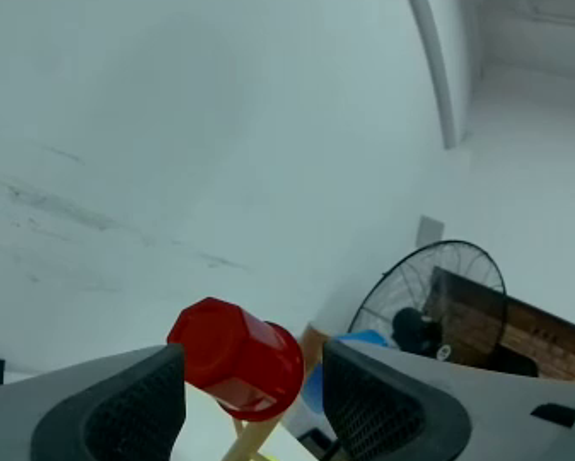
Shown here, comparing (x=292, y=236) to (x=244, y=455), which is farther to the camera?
(x=292, y=236)

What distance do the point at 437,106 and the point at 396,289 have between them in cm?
102.2

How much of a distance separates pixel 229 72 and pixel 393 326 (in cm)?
108.9

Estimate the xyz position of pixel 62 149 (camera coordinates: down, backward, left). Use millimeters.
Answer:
(-102, -241, 280)

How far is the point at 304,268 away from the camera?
72.7cm

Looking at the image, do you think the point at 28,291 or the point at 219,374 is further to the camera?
the point at 28,291

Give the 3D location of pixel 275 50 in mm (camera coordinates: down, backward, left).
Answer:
(-338, -423, 14)

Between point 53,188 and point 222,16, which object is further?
point 222,16

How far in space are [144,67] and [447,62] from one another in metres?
1.308

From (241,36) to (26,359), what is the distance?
643 millimetres

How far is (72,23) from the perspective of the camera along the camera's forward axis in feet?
0.630

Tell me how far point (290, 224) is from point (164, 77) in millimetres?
414

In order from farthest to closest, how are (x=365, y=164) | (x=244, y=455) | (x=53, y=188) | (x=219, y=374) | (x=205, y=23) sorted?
(x=365, y=164), (x=205, y=23), (x=53, y=188), (x=244, y=455), (x=219, y=374)

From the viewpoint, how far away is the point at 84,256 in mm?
303

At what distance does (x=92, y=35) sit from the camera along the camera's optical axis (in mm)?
216

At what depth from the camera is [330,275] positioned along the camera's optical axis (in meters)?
0.857

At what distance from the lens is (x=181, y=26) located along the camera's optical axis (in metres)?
0.292

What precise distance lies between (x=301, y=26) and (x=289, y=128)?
21.8cm

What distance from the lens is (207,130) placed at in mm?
384

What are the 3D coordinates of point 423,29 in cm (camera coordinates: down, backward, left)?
(-79.2, -83.4, -57.7)

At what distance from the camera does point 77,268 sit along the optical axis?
30.0 cm

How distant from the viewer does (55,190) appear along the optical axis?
9.83 inches

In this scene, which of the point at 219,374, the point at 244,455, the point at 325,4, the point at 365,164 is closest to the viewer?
the point at 219,374
